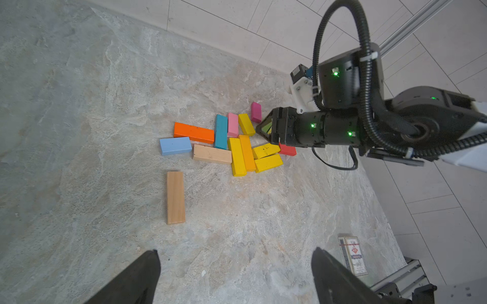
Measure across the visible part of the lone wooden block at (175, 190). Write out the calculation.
Actual size ≈ 8.6 cm
Edges: (175, 171), (176, 223)
Size in the image = sqrt((176 - 175)^2 + (223 - 171)^2) = 52 px
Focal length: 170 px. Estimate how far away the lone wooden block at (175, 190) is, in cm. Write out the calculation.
Depth = focal length * actual size / size in the image = 170 * 8.6 / 52 = 28.1 cm
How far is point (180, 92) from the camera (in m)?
0.402
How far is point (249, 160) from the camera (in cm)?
40.8
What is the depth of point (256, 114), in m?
0.480
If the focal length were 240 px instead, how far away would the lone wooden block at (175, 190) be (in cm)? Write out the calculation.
Depth = focal length * actual size / size in the image = 240 * 8.6 / 52 = 39.7 cm
